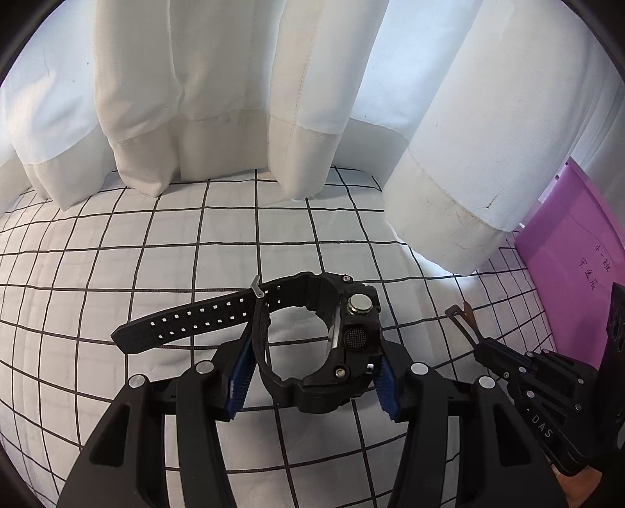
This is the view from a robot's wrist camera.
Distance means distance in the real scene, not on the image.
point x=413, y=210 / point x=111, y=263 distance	0.218 meters.
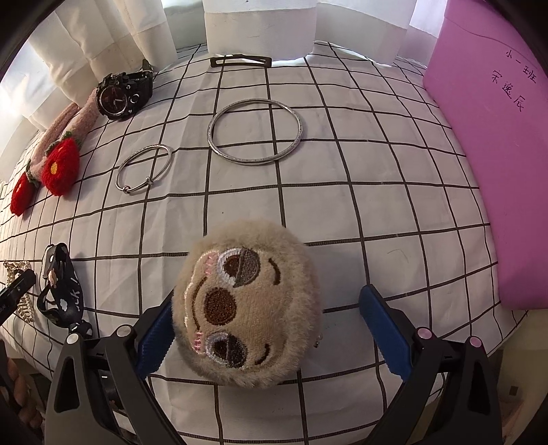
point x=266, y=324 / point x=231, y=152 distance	0.115 meters.
